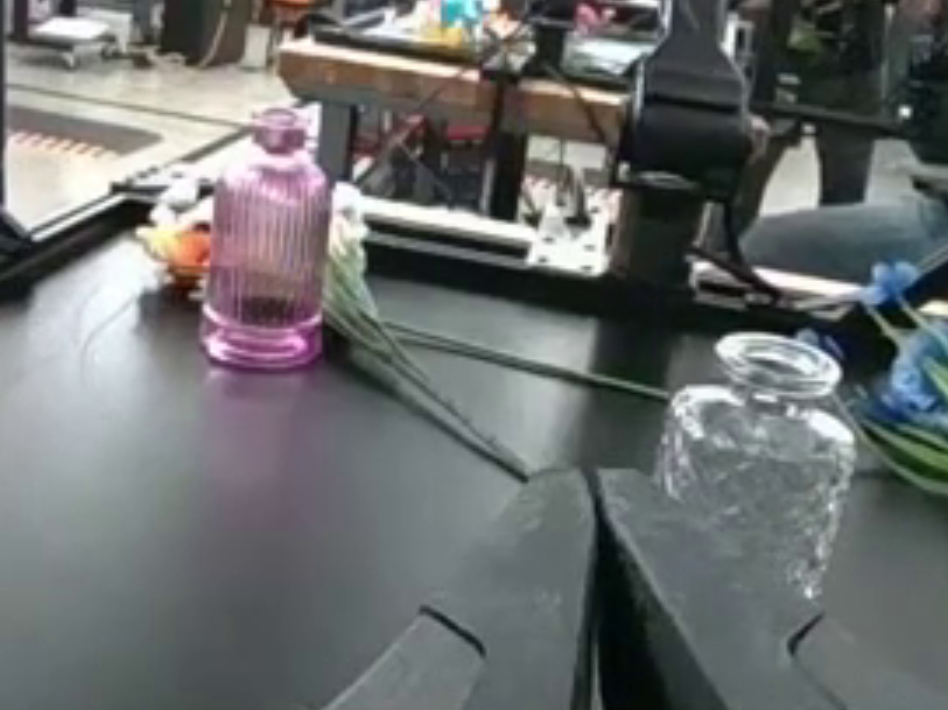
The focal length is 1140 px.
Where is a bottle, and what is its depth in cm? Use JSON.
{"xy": [274, 197], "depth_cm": 57.7}
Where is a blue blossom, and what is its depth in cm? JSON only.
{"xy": [890, 285], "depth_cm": 75.0}
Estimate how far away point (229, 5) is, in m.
5.33
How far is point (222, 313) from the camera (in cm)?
59.7
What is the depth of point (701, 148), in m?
0.71
